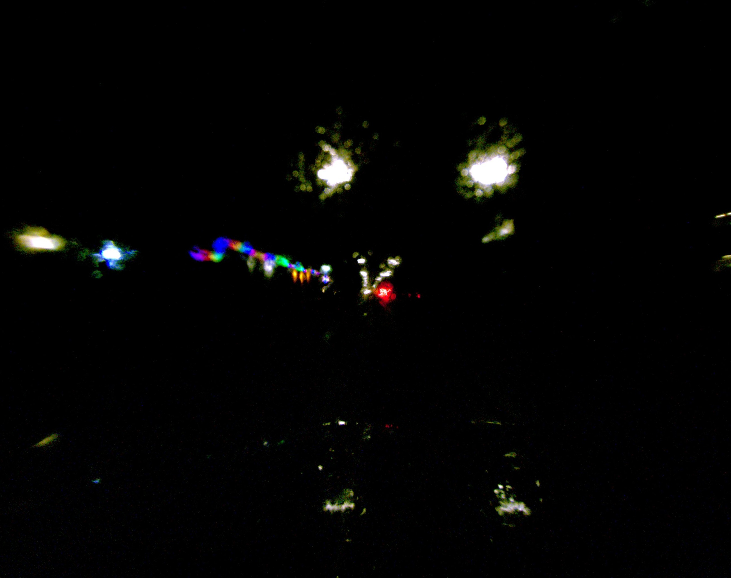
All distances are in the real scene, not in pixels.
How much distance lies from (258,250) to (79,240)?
46.2ft

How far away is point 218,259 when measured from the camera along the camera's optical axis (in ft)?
60.1

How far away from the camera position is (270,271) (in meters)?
27.2

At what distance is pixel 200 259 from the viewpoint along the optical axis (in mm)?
16711

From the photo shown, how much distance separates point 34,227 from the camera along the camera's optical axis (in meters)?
9.02

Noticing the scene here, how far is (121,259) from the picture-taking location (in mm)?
25687

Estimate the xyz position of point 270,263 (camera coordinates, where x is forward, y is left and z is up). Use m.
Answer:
(27.26, 10.21, 3.01)

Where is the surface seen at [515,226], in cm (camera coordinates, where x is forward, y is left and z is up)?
(3958, -2298, 1010)

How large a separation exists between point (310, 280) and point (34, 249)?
35.6 meters

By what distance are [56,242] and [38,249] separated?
3.96ft

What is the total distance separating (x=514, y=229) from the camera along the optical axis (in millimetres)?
39839

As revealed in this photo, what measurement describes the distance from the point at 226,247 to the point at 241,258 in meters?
1.81

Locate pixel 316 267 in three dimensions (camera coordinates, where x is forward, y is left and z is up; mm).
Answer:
(48972, 9557, 4720)

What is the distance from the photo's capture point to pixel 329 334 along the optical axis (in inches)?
386

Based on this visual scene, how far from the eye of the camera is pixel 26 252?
346 inches

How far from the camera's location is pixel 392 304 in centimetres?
2882
